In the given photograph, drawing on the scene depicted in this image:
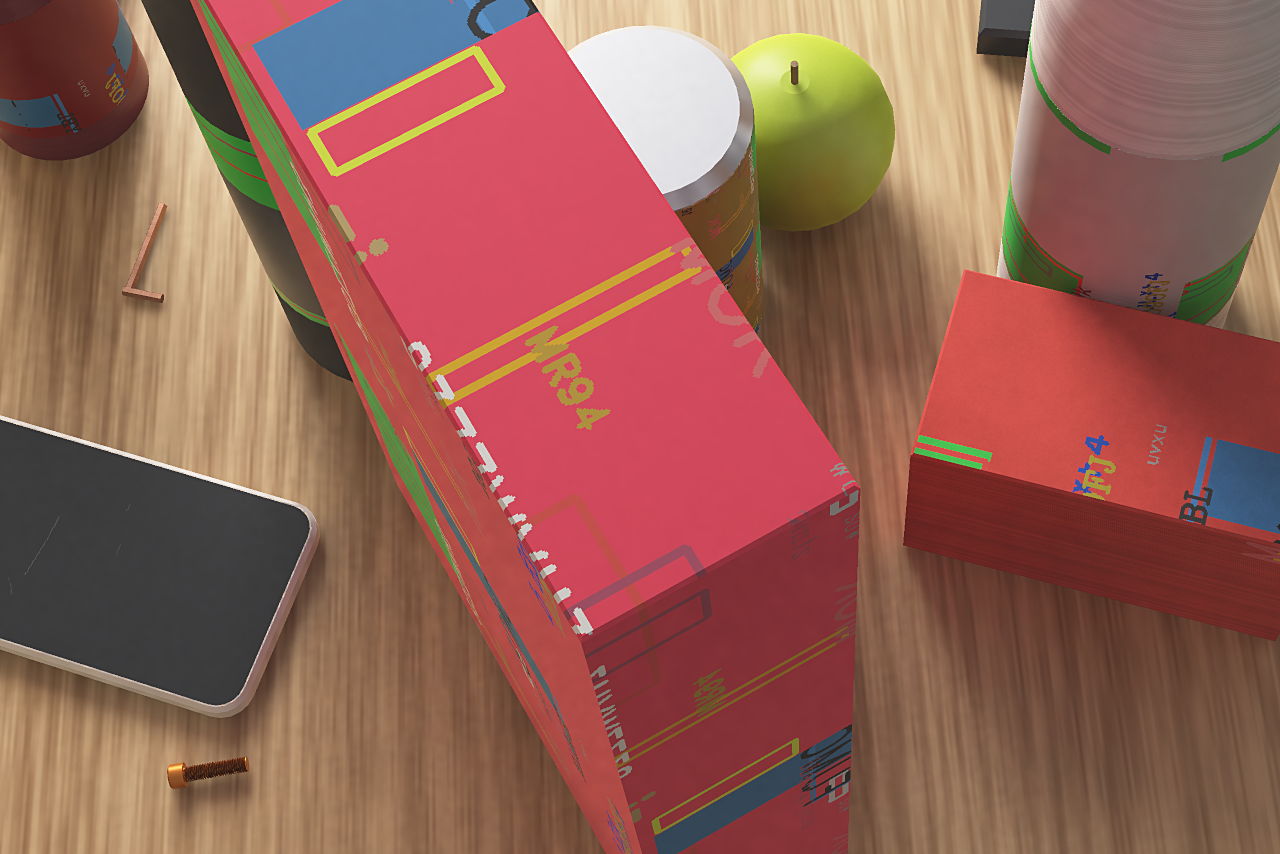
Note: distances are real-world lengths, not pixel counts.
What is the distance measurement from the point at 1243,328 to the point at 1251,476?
112mm

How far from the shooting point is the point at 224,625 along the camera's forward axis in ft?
2.343

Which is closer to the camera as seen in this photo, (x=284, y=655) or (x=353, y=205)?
(x=353, y=205)

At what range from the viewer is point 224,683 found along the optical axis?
706 mm

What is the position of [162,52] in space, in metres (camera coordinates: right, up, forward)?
(-0.175, 0.138, 0.822)

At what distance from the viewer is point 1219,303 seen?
69.2cm

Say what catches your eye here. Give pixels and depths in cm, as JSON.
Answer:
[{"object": "hex key", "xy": [142, 260], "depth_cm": 78.1}]

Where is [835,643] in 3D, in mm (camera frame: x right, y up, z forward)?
(41, -45, 469)

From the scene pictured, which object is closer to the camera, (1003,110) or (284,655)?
(284,655)

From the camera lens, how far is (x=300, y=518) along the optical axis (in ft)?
2.389

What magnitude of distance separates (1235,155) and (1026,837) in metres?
0.214

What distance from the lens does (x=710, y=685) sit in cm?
45.0

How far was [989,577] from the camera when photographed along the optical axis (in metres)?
0.710

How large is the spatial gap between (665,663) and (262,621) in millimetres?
315

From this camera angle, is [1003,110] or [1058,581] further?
[1003,110]

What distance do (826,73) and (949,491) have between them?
149 mm

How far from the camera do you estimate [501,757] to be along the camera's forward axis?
2.287 ft

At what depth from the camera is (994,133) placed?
780mm
